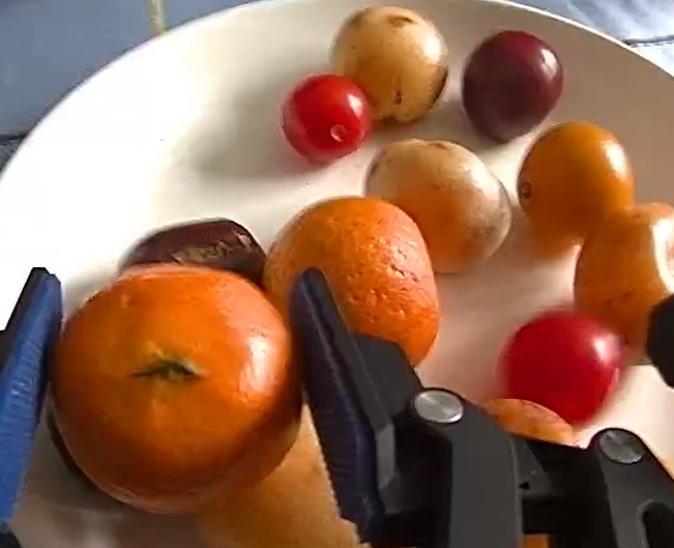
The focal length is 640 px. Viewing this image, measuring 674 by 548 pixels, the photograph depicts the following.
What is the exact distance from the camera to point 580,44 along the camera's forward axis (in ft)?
0.771

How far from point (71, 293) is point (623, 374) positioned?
16.2 cm

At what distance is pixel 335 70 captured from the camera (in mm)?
222

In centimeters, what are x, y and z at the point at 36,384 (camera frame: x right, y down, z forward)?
(-4.7, 2.0, 9.5)

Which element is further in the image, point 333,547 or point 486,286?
point 486,286

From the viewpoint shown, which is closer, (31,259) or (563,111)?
(31,259)

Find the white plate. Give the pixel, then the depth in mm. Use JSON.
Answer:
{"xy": [79, 171], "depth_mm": 185}

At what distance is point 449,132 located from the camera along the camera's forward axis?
0.236 metres

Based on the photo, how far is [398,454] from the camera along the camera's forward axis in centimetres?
8.5

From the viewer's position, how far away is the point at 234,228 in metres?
0.172

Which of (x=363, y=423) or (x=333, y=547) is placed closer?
(x=363, y=423)

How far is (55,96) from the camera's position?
9.75 inches

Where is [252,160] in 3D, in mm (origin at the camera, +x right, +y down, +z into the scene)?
(-30, -40, 221)

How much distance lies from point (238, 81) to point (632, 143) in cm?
15.5

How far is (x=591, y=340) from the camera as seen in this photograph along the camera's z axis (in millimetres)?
147

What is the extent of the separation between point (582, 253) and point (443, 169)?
0.045 metres

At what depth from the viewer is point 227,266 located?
0.159 metres

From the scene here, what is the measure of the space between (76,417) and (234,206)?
0.123 meters

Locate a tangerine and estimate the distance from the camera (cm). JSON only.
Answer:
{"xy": [172, 383], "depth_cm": 9.3}
